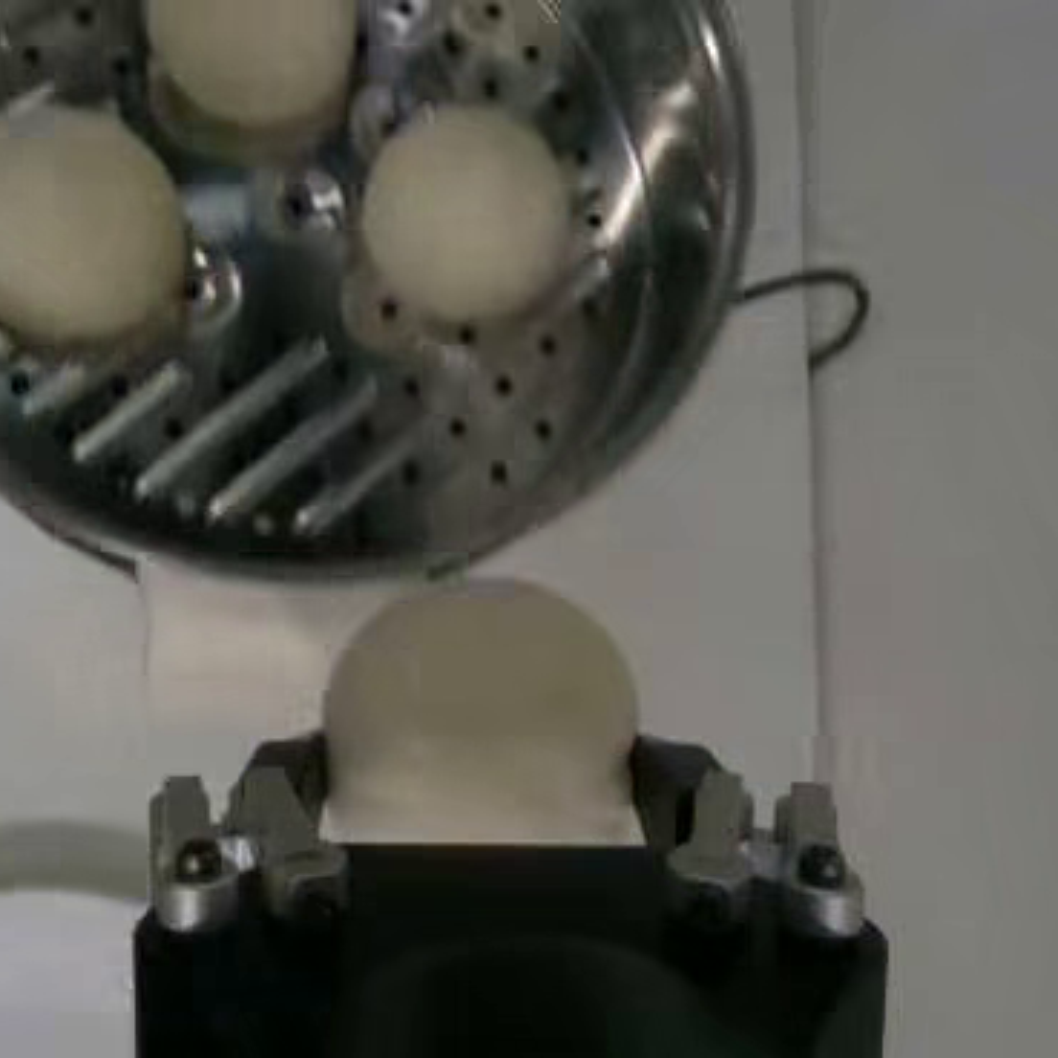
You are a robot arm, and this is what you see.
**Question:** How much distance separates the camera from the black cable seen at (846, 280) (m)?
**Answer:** 0.542 m

